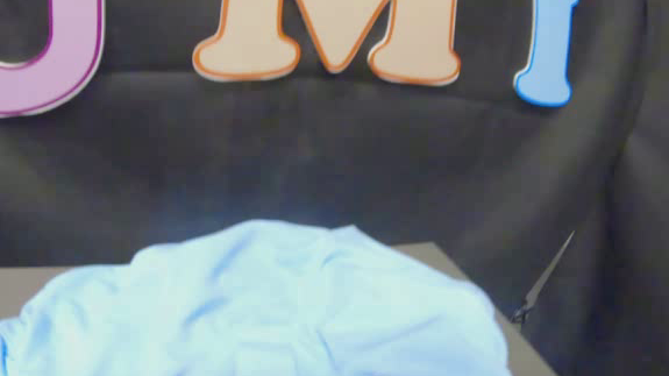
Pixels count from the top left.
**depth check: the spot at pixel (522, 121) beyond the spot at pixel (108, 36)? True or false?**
True

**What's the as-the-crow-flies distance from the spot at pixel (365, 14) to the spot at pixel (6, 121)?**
Roughly 465 millimeters

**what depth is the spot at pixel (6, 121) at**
Roughly 338 millimeters

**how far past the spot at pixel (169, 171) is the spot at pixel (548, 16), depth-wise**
Roughly 72 millimeters

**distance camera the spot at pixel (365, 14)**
Roughly 417 millimeters

